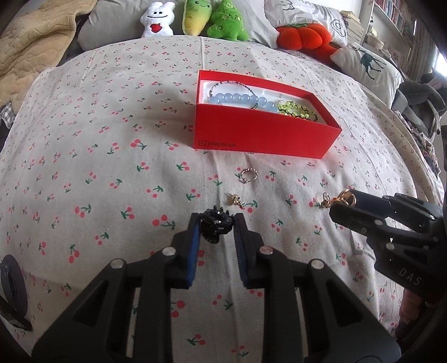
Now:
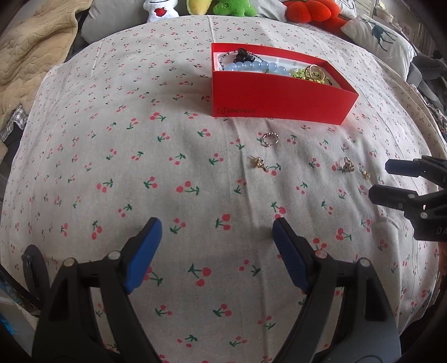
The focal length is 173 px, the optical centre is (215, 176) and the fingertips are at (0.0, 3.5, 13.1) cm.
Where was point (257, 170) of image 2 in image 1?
[233, 207]
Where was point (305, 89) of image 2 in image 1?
[288, 125]
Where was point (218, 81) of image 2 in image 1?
[200, 114]
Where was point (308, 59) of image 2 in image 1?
[294, 91]
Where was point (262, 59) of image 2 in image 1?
[248, 90]
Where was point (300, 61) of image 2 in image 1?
[286, 93]
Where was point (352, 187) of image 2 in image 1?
[329, 223]
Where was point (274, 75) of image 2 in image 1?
[257, 111]
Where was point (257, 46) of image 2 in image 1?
[244, 75]
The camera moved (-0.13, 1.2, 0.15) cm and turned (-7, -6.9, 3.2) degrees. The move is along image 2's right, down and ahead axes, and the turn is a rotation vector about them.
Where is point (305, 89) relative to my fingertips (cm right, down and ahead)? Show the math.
Match in image 1: (288, 125)
Lens distortion: too large to triangulate
Depth by eye ≈ 13.3 cm
Right of the camera ≈ 8.5 cm
Down from the camera ≈ -8.3 cm
Offset = (right, down, depth) - fingertips = (8.5, -8.3, 13.3) - (0.0, 3.5, 13.1) = (8.5, -11.8, 0.2) cm
Would the fingertips close on that exact spot? no
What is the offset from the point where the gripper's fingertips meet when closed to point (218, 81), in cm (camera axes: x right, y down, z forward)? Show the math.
Match in image 1: (200, 114)
Lens distortion: too large to triangulate
Depth by eye ≈ 13.1 cm
Right of the camera ≈ 0.2 cm
Down from the camera ≈ -8.1 cm
Offset = (right, down, depth) - fingertips = (0.2, -8.1, 13.1) - (0.0, 3.5, 13.1) = (0.2, -11.6, 0.0) cm
Would the fingertips close on that exact spot? no
